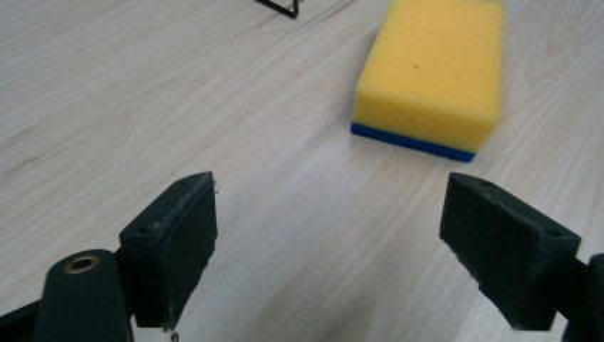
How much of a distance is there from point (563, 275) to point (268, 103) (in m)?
0.170

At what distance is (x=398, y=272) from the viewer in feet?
0.457

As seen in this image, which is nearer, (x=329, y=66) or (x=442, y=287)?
(x=442, y=287)

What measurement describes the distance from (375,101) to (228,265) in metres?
0.108

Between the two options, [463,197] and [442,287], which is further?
[442,287]

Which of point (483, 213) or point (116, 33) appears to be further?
point (116, 33)

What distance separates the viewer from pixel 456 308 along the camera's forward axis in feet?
0.428

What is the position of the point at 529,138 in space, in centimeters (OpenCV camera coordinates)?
(13.1, -1.9, 17.8)

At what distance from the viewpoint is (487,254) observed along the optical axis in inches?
3.10

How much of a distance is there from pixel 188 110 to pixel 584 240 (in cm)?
22.6

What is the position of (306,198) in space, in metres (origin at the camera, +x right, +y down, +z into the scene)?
(0.002, 0.014, 0.162)

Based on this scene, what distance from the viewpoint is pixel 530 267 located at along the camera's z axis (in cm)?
6.6

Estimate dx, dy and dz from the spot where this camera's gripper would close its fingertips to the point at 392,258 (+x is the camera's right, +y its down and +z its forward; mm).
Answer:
(32, 33, 30)

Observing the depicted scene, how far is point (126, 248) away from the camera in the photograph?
0.064 metres

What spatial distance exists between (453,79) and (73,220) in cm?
21.0

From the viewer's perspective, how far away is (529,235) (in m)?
0.066

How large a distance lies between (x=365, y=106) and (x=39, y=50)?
0.860ft

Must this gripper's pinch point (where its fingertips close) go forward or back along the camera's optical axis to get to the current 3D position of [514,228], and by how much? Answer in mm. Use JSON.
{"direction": "back", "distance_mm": 43}

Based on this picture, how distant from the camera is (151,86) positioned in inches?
8.44

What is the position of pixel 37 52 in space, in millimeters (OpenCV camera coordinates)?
(-208, -94, 242)

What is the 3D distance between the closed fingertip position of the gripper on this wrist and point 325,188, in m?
0.051

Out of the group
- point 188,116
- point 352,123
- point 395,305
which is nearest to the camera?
point 395,305

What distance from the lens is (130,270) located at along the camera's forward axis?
0.065 m

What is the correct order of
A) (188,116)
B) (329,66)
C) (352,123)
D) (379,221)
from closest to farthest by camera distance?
(379,221) → (352,123) → (188,116) → (329,66)

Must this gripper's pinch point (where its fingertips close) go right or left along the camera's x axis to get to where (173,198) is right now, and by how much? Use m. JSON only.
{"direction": "left", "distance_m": 0.042}

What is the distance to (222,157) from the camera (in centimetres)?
17.8

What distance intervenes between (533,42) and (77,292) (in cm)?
29.6
